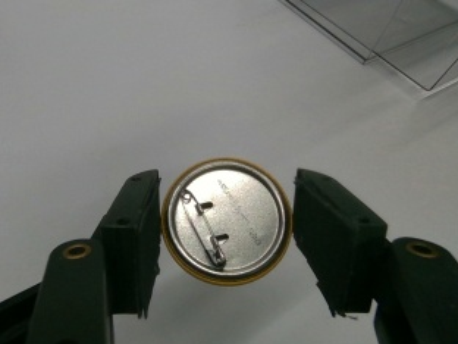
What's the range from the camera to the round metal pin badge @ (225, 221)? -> Approximately 9.0 centimetres.
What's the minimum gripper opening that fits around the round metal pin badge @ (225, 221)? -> roughly 3.6 centimetres
